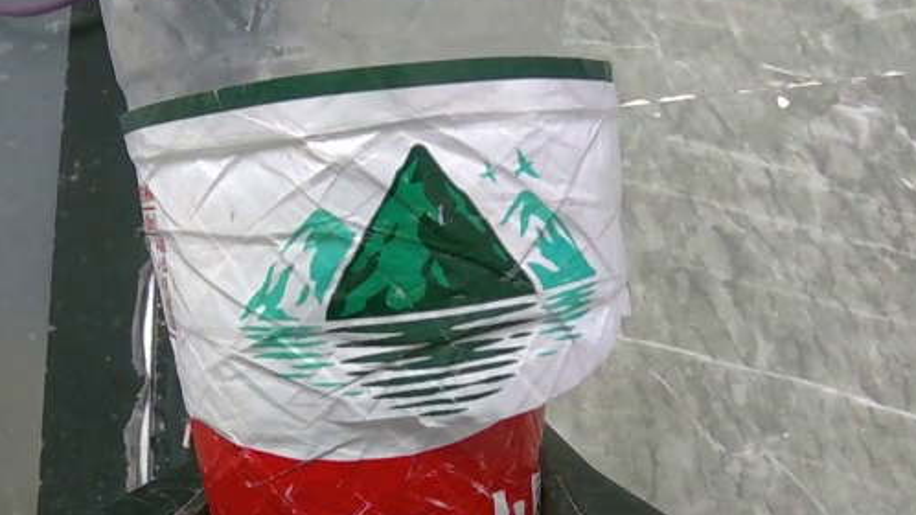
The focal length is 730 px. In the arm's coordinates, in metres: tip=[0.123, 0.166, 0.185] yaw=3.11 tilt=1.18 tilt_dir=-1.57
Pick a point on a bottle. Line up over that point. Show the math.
Bottle: at (392, 359)
Going straight down, the gripper lands at: (398, 426)
Error right in the image ≈ 0.010 m
Error up in the image ≈ -0.008 m (measured parallel to the ground, though from here the point appears above the landing spot)
Image right, in the arm's axes = (cos(yaw), sin(yaw)) = (cos(3.11), sin(3.11)) = (-1.000, 0.032)
Image up, in the arm's axes = (-sin(yaw), cos(yaw)) = (-0.032, -1.000)
Move = error right * image right + error up * image up = 0.010 * (-1.000, 0.032) + (-0.008) * (-0.032, -1.000) = (-0.010, 0.008) m
Goal = tip + move = (0.123, 0.166) + (-0.010, 0.008) = (0.113, 0.174) m
Distance to move = sqrt((-0.010)^2 + 0.008^2) = 0.013 m
Already lined up (within 0.02 m)? 0.013 < 0.02, so yes
